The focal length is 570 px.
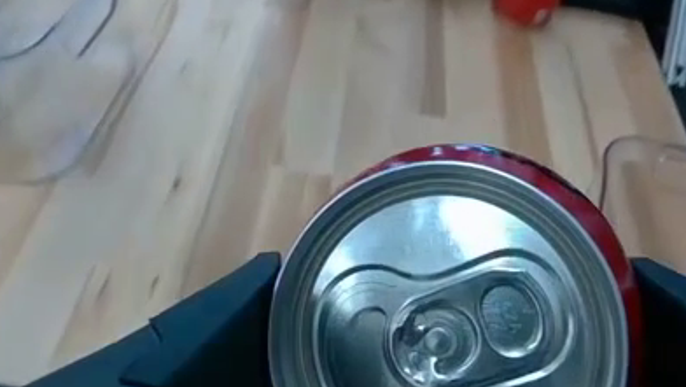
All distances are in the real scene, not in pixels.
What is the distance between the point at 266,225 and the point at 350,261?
0.300 m

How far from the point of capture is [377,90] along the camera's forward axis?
0.481 meters

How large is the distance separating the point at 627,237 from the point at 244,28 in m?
0.366

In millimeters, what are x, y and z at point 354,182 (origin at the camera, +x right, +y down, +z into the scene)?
(2, -2, 91)

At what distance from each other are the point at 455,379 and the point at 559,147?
0.421m

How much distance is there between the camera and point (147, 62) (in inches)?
18.51

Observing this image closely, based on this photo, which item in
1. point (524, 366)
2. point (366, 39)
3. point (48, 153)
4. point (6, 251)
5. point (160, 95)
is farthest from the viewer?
point (366, 39)

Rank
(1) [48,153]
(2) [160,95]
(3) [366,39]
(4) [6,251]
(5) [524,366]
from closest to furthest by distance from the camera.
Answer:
(5) [524,366], (4) [6,251], (1) [48,153], (2) [160,95], (3) [366,39]

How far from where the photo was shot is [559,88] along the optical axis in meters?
0.514

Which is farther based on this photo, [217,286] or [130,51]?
[130,51]

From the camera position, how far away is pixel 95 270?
352 mm

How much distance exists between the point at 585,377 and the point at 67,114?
0.425 metres

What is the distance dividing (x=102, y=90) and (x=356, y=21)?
230 millimetres

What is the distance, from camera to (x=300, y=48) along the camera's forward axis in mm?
504

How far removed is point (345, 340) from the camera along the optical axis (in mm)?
88

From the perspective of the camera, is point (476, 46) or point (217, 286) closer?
point (217, 286)

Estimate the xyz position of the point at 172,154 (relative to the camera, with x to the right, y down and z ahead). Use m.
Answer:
(-0.119, -0.027, 0.414)

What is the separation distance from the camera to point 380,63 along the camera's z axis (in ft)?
1.651

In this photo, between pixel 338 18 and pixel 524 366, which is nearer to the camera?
pixel 524 366

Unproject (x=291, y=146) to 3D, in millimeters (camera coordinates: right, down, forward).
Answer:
(-37, -35, 431)

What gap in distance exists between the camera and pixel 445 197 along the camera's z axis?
8.6 cm

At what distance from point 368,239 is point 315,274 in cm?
1.0

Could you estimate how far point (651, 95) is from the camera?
526mm
